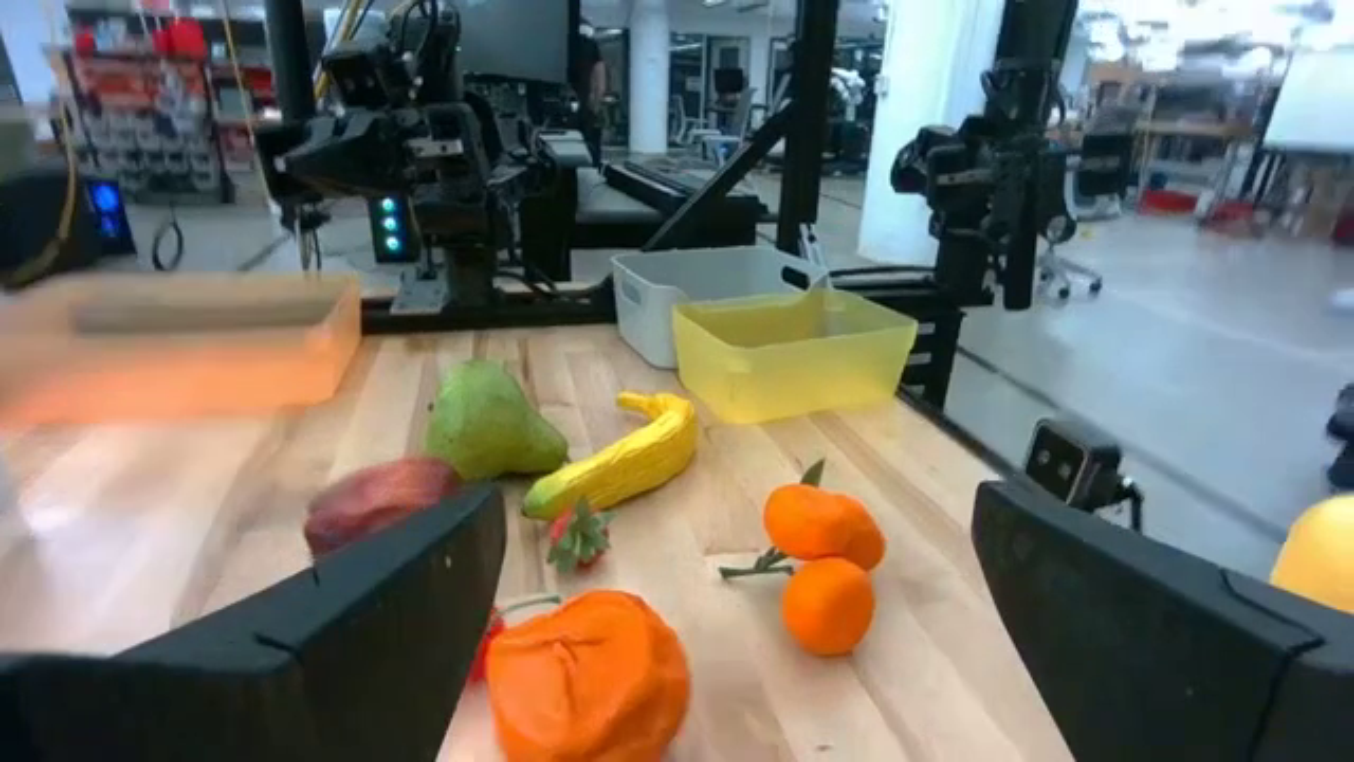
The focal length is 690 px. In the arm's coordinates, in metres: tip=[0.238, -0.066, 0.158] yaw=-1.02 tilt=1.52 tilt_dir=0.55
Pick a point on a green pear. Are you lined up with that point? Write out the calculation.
Green pear: at (491, 434)
Spot straight below the gripper: below the image
Error right in the image ≈ -0.125 m
Error up in the image ≈ 0.286 m
Image right, in the arm's axes = (cos(yaw), sin(yaw)) = (cos(-1.02), sin(-1.02)) = (0.523, -0.852)
Image up, in the arm's axes = (-sin(yaw), cos(yaw)) = (0.852, 0.523)
Move = error right * image right + error up * image up = -0.125 * (0.523, -0.852) + 0.286 * (0.852, 0.523) = (0.178, 0.256) m
New position = tip + move = (0.238, -0.066) + (0.178, 0.256) = (0.416, 0.190) m
Length of the move = sqrt(0.178^2 + 0.256^2) = 0.312 m
Lined up (within 0.02 m)? 0.312 >= 0.02, so no
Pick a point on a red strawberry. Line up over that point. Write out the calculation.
Red strawberry: at (580, 538)
Spot straight below the gripper: below the image
Error right in the image ≈ -0.058 m
Error up in the image ≈ 0.203 m
Image right, in the arm's axes = (cos(yaw), sin(yaw)) = (cos(-1.02), sin(-1.02)) = (0.523, -0.852)
Image up, in the arm's axes = (-sin(yaw), cos(yaw)) = (0.852, 0.523)
Move = error right * image right + error up * image up = -0.058 * (0.523, -0.852) + 0.203 * (0.852, 0.523) = (0.143, 0.156) m
New position = tip + move = (0.238, -0.066) + (0.143, 0.156) = (0.381, 0.090) m
Length of the move = sqrt(0.143^2 + 0.156^2) = 0.212 m
Lined up before the move (within 0.02 m)? 0.212 >= 0.02, so no
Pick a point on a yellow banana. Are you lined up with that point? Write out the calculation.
Yellow banana: at (646, 458)
Spot straight below the gripper: below the image
Error right in the image ≈ -0.029 m
Error up in the image ≈ 0.291 m
Image right, in the arm's axes = (cos(yaw), sin(yaw)) = (cos(-1.02), sin(-1.02)) = (0.523, -0.852)
Image up, in the arm's axes = (-sin(yaw), cos(yaw)) = (0.852, 0.523)
Move = error right * image right + error up * image up = -0.029 * (0.523, -0.852) + 0.291 * (0.852, 0.523) = (0.233, 0.177) m
New position = tip + move = (0.238, -0.066) + (0.233, 0.177) = (0.471, 0.111) m
Length of the move = sqrt(0.233^2 + 0.177^2) = 0.293 m
Lined up (within 0.02 m)? 0.293 >= 0.02, so no
